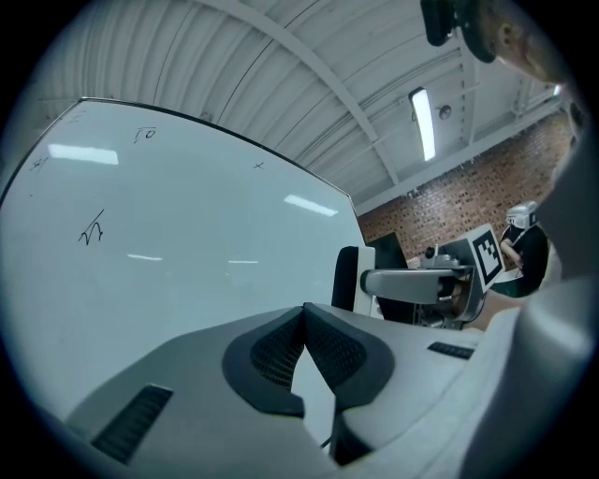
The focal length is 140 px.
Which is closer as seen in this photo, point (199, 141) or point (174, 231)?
point (174, 231)

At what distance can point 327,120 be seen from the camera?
4.202ft

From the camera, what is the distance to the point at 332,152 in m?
1.703

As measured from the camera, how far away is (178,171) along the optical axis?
213 mm

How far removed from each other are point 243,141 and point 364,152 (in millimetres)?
1869

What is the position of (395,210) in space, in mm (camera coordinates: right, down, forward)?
(1676, -471, 2189)

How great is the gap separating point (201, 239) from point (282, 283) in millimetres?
177

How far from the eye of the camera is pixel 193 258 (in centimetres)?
19.3

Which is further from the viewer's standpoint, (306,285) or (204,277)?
(306,285)

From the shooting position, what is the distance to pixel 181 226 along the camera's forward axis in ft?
0.637

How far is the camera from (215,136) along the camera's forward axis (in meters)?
0.301

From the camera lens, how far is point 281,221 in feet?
1.165

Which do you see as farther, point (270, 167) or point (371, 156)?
point (371, 156)

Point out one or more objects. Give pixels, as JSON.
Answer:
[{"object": "brick wall", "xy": [448, 191]}]

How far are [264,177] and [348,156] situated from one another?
1.912m

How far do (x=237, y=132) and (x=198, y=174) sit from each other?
149.2 centimetres

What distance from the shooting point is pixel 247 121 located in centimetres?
115.6

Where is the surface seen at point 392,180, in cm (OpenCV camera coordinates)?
(166.2, -103.7, 217.2)
